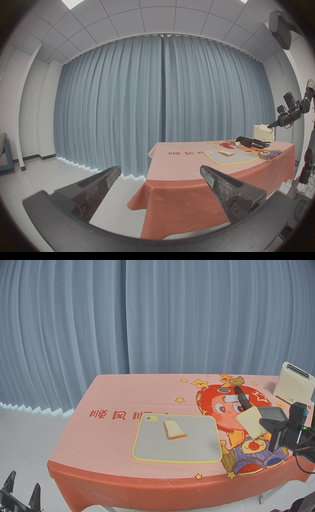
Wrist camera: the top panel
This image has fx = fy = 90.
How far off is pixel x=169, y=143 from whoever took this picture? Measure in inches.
Roughly 28.0 in from the viewpoint.
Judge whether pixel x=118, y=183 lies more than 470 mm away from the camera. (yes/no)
Yes.
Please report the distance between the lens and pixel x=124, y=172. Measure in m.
1.307 m or so.
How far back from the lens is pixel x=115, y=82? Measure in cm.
Roughly 129.9 cm from the viewpoint.
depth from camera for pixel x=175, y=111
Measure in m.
Roughly 1.253 m.
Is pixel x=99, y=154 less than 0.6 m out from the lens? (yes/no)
No.
